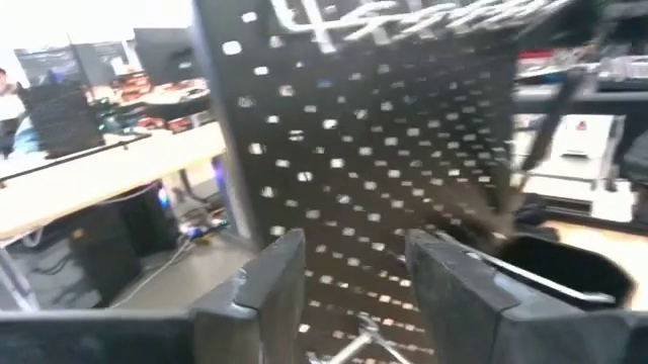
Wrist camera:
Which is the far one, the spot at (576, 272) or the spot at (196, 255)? The spot at (196, 255)
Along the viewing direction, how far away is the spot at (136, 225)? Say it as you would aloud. Eighty-nine inches
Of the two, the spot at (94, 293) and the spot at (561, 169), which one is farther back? The spot at (94, 293)
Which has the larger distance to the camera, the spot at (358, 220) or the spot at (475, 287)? The spot at (358, 220)
